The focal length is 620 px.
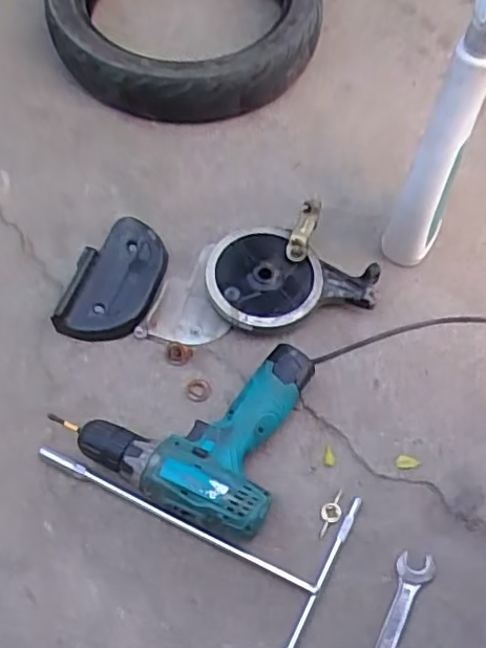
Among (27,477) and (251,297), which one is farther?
(251,297)

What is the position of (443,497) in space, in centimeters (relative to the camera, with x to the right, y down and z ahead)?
(19.6, 16.9, 57.5)

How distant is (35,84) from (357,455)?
579 millimetres

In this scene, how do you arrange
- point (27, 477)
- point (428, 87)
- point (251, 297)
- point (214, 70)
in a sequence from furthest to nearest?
point (428, 87)
point (214, 70)
point (251, 297)
point (27, 477)

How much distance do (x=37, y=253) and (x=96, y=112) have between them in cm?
20.1

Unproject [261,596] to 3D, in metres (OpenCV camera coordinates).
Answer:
(0.017, 0.246, 0.530)

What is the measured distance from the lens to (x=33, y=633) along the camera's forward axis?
0.516m

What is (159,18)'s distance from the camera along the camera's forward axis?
850 mm

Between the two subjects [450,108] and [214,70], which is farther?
[214,70]

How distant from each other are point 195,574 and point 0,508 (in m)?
0.193

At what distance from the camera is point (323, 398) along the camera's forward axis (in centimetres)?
63.0

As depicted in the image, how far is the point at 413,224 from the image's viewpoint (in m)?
0.667

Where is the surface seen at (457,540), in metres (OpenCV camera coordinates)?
(0.204, 0.206, 0.554)

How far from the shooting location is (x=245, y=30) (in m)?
0.837

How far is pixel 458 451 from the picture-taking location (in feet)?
1.971

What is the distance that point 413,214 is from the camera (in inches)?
25.86

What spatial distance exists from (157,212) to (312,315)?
21.6 cm

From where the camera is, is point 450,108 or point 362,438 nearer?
point 450,108

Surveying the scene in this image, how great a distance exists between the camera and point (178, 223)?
2.403 feet

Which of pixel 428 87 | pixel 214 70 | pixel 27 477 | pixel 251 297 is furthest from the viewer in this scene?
pixel 428 87

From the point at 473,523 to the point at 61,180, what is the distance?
1.925ft

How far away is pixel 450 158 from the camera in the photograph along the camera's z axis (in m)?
0.597

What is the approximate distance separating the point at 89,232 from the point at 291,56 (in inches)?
12.72
